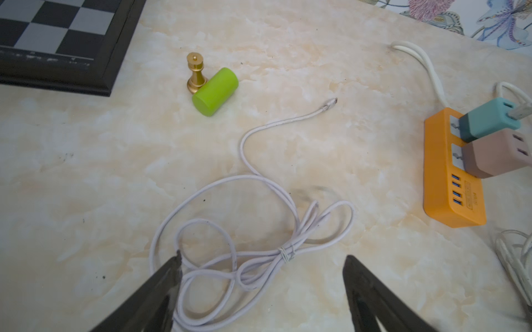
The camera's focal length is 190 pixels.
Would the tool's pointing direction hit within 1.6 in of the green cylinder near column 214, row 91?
No.
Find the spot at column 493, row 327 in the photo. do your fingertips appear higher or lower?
The fingertips are higher in the photo.
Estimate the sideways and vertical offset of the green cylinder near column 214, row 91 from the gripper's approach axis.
Shift 5.7 cm left and 5.8 cm up.
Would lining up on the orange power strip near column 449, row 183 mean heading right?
Yes.
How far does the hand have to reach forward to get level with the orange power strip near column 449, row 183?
12.5 cm or so.
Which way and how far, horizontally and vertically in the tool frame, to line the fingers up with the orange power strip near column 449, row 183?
Move 22.3 cm right and 3.4 cm down.
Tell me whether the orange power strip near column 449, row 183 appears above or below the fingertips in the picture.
In the picture, the orange power strip near column 449, row 183 is above the fingertips.
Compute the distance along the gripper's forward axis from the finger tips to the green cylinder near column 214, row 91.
16.5 cm along the approach axis.
